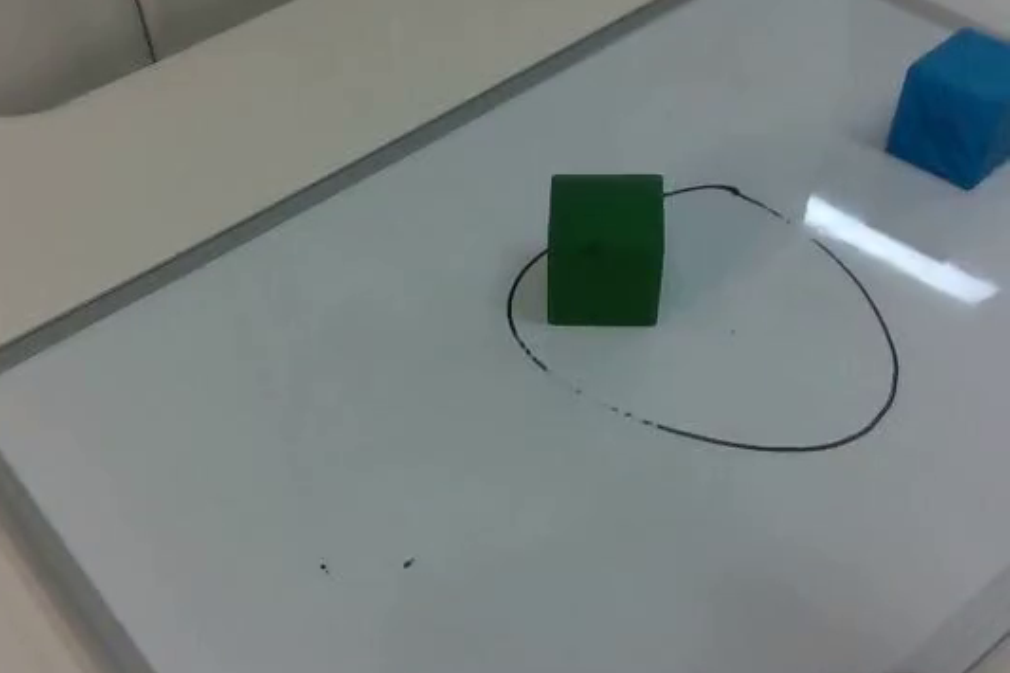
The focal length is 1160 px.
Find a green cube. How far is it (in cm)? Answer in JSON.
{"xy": [605, 251], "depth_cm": 50.6}
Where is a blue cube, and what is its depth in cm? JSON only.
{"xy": [954, 105], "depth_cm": 55.9}
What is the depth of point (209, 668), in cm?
43.8
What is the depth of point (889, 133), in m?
0.60
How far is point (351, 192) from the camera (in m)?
0.62
